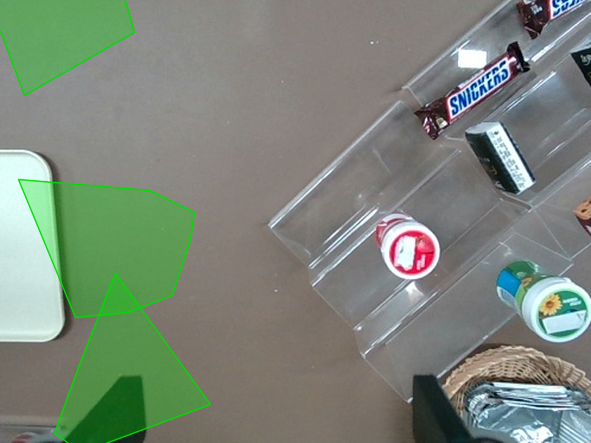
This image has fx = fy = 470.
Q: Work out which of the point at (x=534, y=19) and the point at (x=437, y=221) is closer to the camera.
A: The point at (x=534, y=19), I think.
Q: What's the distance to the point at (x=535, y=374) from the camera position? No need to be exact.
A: Looks like 59 cm.
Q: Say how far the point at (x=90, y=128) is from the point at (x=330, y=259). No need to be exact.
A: Approximately 34 cm.
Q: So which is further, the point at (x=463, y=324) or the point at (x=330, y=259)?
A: That's the point at (x=330, y=259).
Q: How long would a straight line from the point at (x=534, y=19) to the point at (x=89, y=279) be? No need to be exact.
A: I get 63 cm.
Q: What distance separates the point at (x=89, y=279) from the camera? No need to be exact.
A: Depth: 64 cm.
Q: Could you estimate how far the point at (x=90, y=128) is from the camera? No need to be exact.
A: Somewhere near 60 cm.
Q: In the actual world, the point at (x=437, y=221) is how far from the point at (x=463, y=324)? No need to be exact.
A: Roughly 14 cm.
